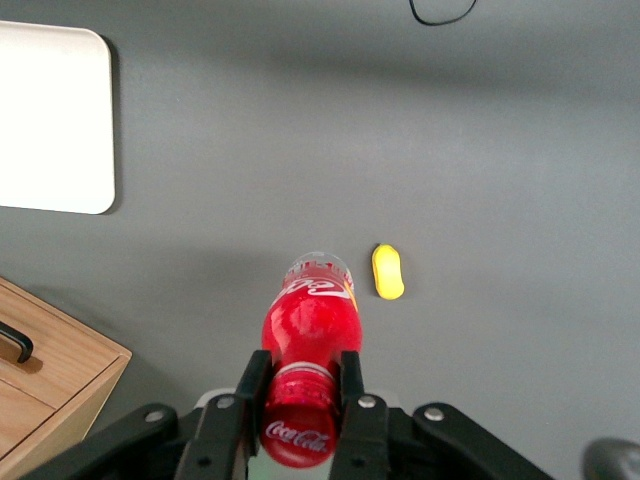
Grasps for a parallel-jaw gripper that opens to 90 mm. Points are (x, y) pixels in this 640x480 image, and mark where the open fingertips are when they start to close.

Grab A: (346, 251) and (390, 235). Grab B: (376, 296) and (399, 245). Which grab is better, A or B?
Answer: B

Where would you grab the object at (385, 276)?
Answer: [[367, 273], [404, 266]]

